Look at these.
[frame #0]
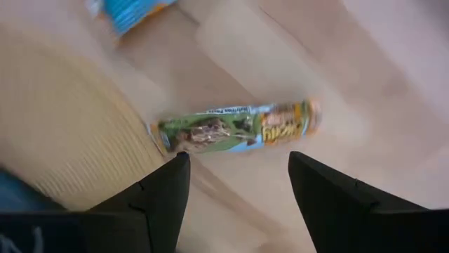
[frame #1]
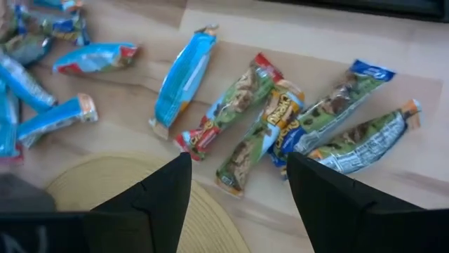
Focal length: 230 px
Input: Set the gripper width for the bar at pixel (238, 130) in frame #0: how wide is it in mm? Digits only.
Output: 34
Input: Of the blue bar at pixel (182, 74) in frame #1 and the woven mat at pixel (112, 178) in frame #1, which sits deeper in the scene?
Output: woven mat
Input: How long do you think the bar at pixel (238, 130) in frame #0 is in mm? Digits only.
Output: 124
